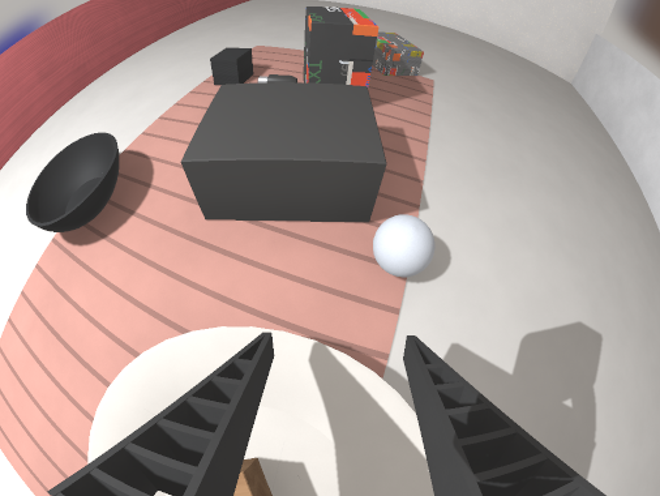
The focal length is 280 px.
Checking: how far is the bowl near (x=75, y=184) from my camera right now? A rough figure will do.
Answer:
The image puts the bowl near (x=75, y=184) at a depth of 8 in.
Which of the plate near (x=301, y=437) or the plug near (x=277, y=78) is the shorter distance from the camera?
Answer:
In this photo, of the plate near (x=301, y=437) and the plug near (x=277, y=78), the one closer to the camera is the plate.
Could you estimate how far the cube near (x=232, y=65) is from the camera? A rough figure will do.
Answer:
The cube near (x=232, y=65) is at a depth of 11 in.
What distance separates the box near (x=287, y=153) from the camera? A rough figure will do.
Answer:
The z-distance from the camera to the box near (x=287, y=153) is 6 in.
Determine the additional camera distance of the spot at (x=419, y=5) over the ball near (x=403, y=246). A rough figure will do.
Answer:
The additional distance from the camera to the spot at (x=419, y=5), beyond the ball near (x=403, y=246), is 17 in.
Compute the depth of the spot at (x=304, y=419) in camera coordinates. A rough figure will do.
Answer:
The spot at (x=304, y=419) sits 5 in from the camera.
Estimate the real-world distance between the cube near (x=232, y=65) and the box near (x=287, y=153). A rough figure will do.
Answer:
The segment joining the cube near (x=232, y=65) and the box near (x=287, y=153) has a length of 9 in.
